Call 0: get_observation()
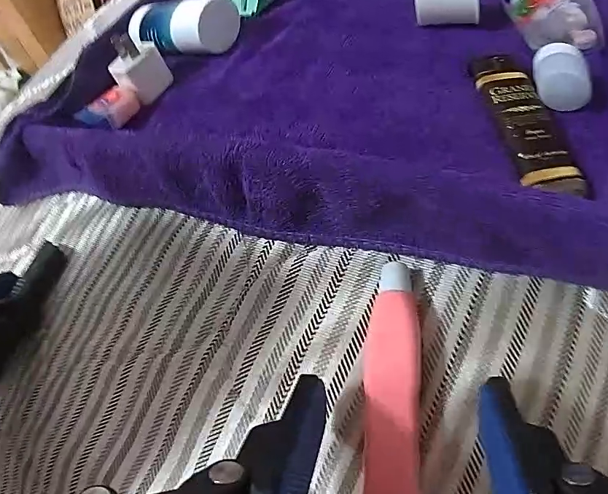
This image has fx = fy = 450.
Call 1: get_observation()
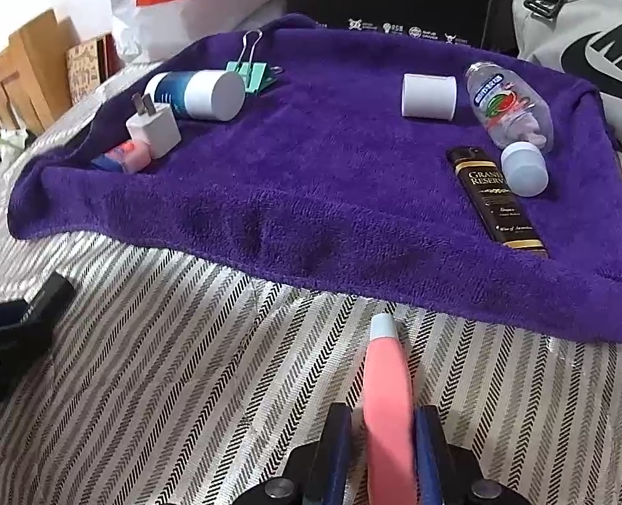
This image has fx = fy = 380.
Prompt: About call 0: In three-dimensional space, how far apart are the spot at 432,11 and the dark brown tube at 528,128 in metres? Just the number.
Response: 0.093

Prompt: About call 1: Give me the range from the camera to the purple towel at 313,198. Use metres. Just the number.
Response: 0.132

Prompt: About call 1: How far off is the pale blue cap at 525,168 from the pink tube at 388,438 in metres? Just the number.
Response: 0.141

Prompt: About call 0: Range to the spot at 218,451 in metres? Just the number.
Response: 0.134

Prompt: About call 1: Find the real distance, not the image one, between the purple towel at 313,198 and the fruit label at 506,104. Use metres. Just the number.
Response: 0.137

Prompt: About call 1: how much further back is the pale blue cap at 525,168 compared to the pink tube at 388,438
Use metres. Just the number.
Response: 0.058

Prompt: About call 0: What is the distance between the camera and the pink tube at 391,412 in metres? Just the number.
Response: 0.114

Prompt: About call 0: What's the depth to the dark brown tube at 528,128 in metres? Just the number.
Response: 0.144

